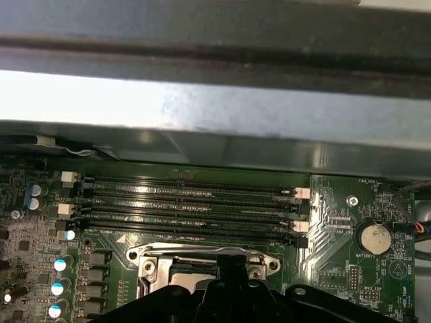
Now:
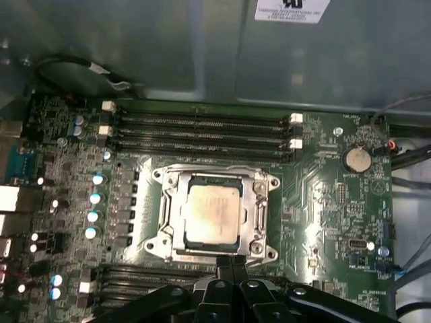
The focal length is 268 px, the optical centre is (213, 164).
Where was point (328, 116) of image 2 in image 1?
[340, 180]
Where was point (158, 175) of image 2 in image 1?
[134, 256]
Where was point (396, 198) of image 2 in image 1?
[420, 275]
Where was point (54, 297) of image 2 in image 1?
out of view
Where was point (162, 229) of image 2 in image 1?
out of view
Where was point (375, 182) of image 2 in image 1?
[394, 263]
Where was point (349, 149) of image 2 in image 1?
[365, 223]
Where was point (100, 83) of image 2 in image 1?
[57, 149]
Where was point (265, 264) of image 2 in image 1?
out of view
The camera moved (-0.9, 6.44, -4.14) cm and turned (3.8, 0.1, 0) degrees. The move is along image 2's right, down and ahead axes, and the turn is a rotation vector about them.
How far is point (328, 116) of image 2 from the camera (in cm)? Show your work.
In image 1: (340, 180)
Lens distortion: small
Corrected for the turn = (340, 180) rotated by (-3.8, -0.1, 0) degrees = (340, 198)
Parallax in y = 198 - 116 = 82 px
Pixels from centre = 198 - 164 = 34 px
Depth = (focal length * move down - pixels from centre * move ahead) / parallax = (268 * 6.44 - 34 * (-4.14)) / 82 = (1725.92 - (-140.76)) / 82 = 1866.68 / 82 = 22.8 cm
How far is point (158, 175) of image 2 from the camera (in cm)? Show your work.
In image 1: (134, 256)
Lens distortion: small
Corrected for the turn = (134, 256) rotated by (-3.8, -0.1, 0) degrees = (131, 276)
Parallax in y = 276 - 175 = 101 px
Pixels from centre = 276 - 164 = 112 px
Depth = (focal length * move down - pixels from centre * move ahead) / parallax = (268 * 6.44 - 112 * (-4.14)) / 101 = (1725.92 - (-463.68)) / 101 = 2189.6 / 101 = 21.7 cm
